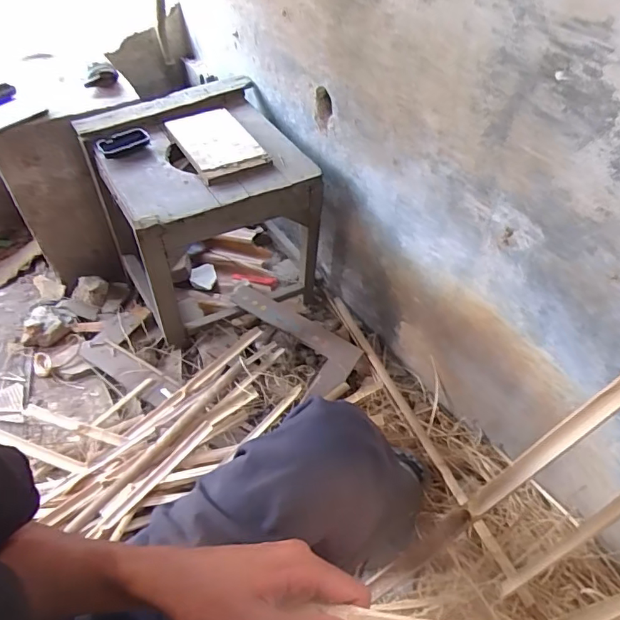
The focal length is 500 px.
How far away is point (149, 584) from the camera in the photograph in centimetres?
33.0

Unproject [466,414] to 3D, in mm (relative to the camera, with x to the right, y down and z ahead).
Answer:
(350, 232, 1105)

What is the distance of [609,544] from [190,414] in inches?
32.09

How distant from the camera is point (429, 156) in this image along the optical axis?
0.876 m

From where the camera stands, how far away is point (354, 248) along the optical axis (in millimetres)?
1253

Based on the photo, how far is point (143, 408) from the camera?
115.7 cm

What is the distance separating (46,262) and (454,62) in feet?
3.973

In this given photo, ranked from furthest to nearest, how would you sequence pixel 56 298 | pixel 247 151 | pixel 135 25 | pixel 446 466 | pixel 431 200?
pixel 135 25 → pixel 56 298 → pixel 247 151 → pixel 446 466 → pixel 431 200

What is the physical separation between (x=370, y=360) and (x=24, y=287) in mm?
1003

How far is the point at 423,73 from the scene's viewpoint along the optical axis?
80.7 cm

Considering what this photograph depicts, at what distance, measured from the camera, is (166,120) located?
1.179 meters

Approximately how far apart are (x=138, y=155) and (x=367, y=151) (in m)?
0.518

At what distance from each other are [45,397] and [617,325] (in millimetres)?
1179

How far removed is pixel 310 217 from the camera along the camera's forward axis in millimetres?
1176

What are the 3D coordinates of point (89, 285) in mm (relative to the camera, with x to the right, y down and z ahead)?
(-628, -71, 1413)

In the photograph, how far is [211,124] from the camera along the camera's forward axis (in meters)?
1.167

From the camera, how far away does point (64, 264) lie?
4.614ft

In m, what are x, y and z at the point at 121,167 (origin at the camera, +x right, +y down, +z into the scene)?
(-0.421, -0.318, 1.105)

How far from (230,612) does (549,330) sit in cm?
69.3

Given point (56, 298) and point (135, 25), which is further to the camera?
point (135, 25)

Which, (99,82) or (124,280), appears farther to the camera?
(124,280)

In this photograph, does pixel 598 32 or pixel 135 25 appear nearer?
pixel 598 32

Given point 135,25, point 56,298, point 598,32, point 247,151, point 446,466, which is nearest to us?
point 598,32
